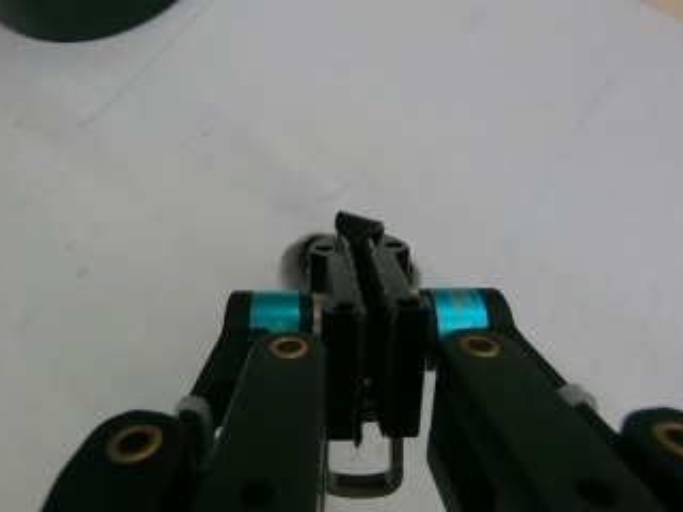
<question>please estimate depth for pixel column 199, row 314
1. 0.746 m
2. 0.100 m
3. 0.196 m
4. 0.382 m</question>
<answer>3.</answer>
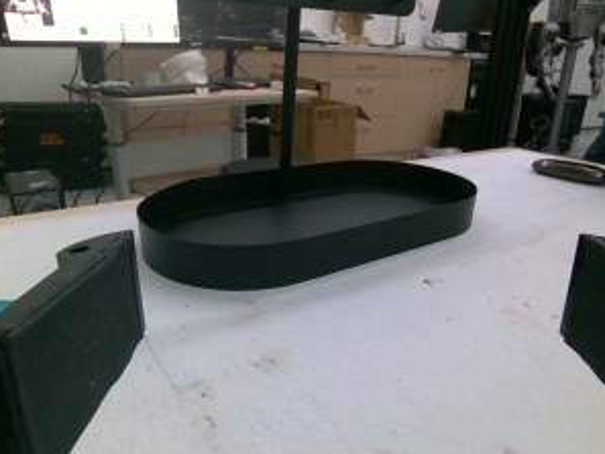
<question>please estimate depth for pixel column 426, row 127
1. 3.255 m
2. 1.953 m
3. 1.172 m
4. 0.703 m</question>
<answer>1.</answer>
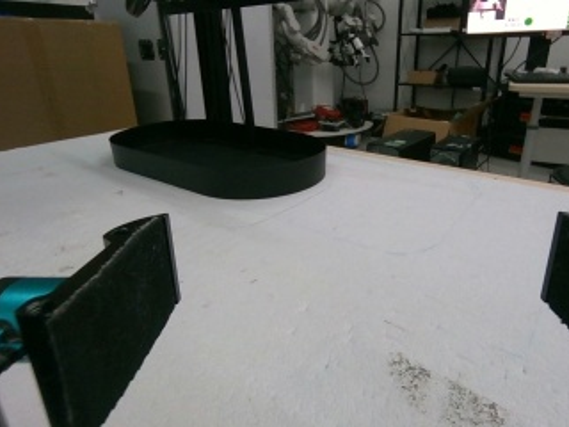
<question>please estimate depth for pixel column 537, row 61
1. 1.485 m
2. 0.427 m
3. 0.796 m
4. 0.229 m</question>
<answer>1.</answer>
